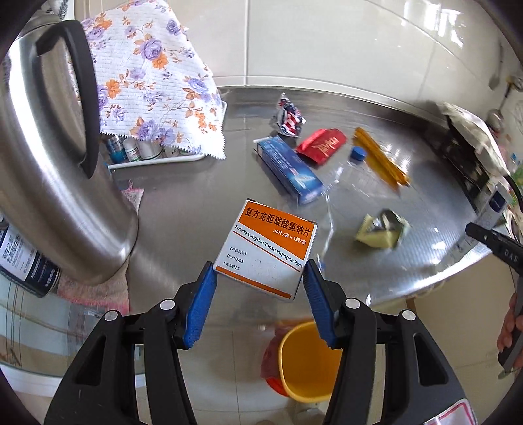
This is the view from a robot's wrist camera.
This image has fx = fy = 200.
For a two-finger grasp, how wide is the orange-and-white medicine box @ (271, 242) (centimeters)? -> Best guess: 5.0 cm.
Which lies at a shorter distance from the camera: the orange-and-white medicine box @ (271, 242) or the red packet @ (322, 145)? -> The orange-and-white medicine box, it seems.
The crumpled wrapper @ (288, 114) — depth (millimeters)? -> Roughly 349 mm from the viewpoint.
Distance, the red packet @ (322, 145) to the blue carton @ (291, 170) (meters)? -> It's about 0.119 m.
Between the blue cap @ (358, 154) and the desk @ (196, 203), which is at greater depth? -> The blue cap, by depth.
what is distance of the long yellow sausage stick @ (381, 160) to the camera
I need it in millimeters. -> Estimated at 350 mm.
